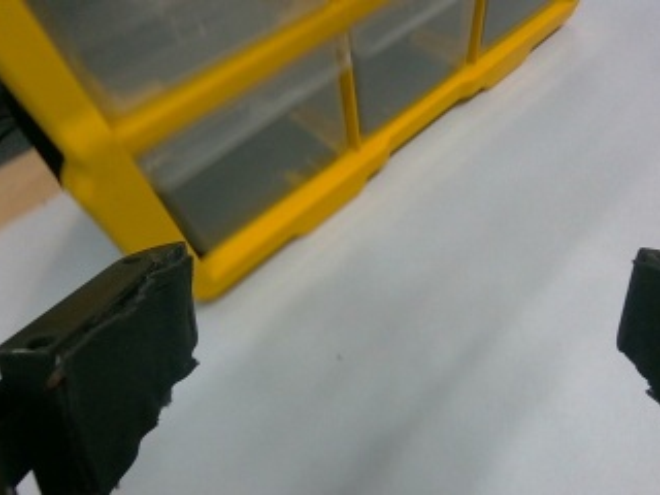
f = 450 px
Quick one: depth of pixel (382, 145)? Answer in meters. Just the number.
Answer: 0.286
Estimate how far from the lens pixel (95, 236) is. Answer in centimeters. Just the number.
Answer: 30.2
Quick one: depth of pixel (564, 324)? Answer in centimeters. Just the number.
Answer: 22.6
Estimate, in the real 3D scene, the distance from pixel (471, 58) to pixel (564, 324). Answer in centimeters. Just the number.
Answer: 20.0
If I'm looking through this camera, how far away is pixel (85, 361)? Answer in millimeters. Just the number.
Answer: 62
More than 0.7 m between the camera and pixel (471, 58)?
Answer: no
